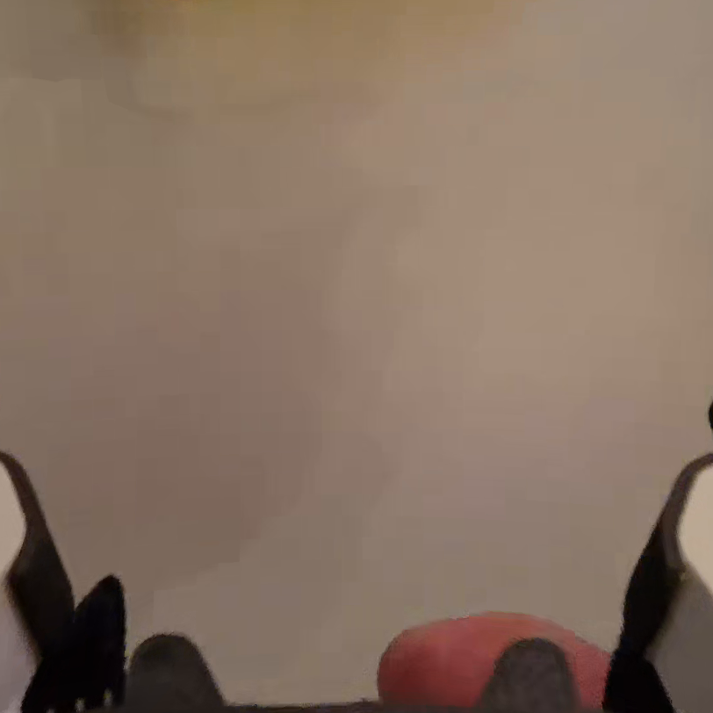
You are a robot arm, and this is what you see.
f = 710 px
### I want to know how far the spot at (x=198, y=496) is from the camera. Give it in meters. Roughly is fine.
Close to 0.26 meters.

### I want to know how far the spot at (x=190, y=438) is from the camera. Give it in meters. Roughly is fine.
Close to 0.27 meters.

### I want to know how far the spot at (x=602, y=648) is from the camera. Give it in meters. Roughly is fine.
Close to 0.26 meters.

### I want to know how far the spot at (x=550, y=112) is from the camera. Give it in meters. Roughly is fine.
Close to 0.35 meters.

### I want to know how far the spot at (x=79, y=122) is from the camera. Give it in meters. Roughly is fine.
Close to 0.31 meters.

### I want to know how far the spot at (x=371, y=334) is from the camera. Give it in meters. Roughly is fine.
Close to 0.29 meters.

